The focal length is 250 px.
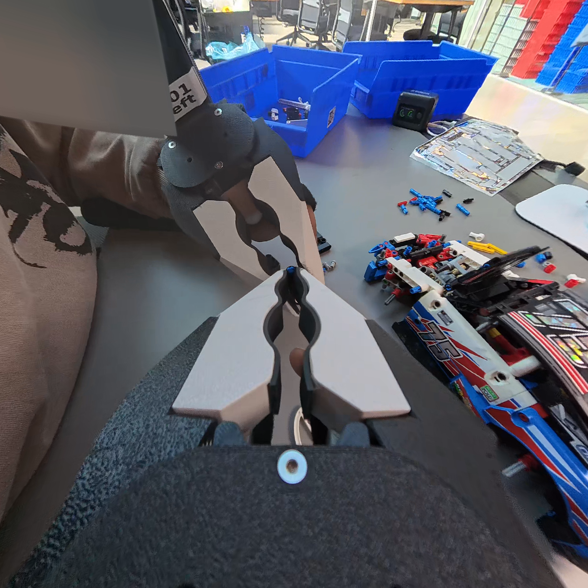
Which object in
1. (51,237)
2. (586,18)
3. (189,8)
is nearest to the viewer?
(51,237)

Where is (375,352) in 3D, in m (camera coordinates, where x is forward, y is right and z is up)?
(0.081, 0.027, -0.019)

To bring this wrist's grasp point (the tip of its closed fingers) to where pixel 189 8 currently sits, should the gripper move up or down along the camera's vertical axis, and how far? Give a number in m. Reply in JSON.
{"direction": "up", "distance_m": 2.630}

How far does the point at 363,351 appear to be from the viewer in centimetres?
8.1

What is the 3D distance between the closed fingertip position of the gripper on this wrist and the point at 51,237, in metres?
0.231

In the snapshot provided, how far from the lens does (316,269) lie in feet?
0.521

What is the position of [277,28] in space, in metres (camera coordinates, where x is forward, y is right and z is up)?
(4.242, -0.276, 4.558)

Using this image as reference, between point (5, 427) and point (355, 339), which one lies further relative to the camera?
point (5, 427)

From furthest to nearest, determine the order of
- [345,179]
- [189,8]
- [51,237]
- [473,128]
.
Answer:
[189,8]
[473,128]
[345,179]
[51,237]

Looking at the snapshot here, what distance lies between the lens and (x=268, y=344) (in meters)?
0.083

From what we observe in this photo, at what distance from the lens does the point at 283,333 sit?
0.235m

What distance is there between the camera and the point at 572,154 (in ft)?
6.831

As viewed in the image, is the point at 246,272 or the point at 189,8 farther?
the point at 189,8

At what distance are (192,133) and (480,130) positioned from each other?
56.4 cm

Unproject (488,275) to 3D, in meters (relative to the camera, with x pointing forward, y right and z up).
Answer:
(0.200, 0.158, 0.015)

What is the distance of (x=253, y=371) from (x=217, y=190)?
0.149 meters

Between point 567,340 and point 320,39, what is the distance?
5080 millimetres

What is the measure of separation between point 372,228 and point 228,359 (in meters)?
0.305

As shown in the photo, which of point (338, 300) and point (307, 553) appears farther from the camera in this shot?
point (338, 300)

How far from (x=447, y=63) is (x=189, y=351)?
0.753 m

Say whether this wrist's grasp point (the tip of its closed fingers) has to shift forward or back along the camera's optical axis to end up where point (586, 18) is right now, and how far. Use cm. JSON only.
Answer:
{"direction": "forward", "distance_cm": 270.3}

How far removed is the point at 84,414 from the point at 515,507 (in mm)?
309

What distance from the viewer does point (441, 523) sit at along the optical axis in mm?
43

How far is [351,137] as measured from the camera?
0.515m

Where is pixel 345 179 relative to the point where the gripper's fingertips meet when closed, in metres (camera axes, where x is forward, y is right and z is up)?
(0.256, 0.086, 0.175)

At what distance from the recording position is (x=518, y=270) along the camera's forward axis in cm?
29.1

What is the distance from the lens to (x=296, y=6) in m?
3.870
